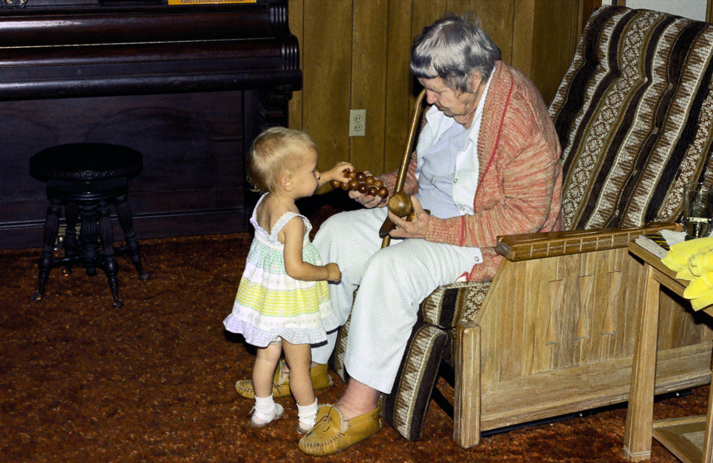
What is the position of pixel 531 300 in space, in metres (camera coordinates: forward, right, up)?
(2.00, 0.43, -0.17)

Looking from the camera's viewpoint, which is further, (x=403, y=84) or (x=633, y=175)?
(x=403, y=84)

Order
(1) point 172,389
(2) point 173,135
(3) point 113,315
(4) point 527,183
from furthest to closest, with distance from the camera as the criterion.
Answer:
1. (2) point 173,135
2. (3) point 113,315
3. (1) point 172,389
4. (4) point 527,183

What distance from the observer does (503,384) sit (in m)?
2.04

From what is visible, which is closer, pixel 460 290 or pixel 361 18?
pixel 460 290

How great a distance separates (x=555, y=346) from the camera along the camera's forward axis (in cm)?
207

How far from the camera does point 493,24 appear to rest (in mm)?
3740

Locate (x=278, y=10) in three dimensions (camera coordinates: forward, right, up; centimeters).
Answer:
(281, -27, 77)

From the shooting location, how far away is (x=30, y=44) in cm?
267

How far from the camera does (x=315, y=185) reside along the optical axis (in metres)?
1.95

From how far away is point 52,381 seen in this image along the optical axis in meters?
2.33

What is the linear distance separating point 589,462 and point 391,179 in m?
0.91

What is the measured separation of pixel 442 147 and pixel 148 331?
116 cm

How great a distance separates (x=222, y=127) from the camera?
3.26 metres

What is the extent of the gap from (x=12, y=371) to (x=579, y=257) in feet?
5.43

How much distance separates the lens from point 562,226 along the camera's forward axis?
224cm

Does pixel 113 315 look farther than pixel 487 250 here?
Yes

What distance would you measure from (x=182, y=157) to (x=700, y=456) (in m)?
2.21

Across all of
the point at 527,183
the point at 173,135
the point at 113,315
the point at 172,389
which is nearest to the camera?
the point at 527,183

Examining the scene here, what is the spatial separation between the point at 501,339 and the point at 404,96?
1943mm

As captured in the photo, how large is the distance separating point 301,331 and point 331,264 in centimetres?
18

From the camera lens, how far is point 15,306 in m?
2.79

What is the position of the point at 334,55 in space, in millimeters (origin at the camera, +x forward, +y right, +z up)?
(3566, -96, 776)
